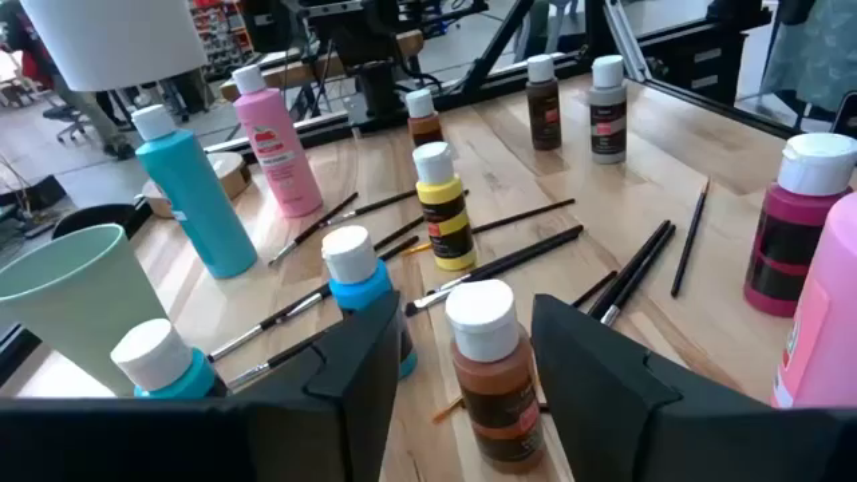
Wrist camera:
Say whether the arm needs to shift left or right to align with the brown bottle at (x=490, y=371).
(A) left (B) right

B

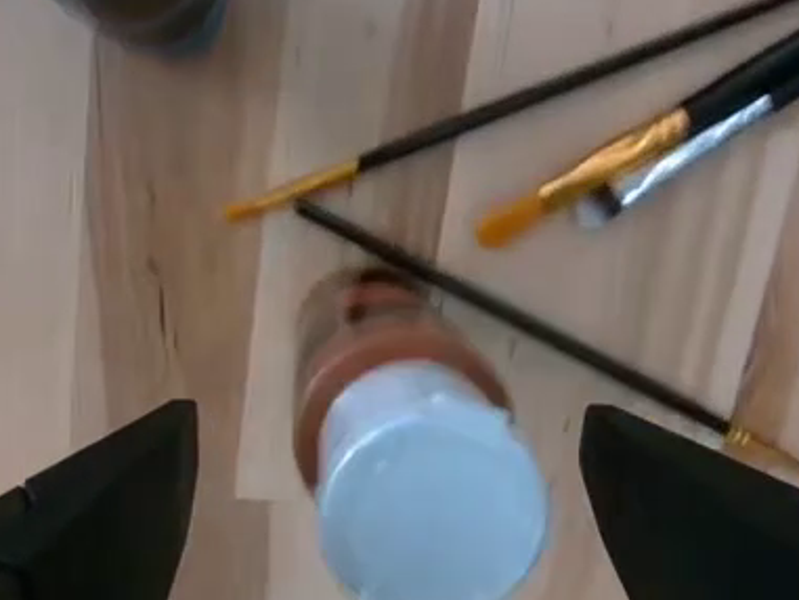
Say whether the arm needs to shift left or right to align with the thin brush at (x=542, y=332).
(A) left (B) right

B

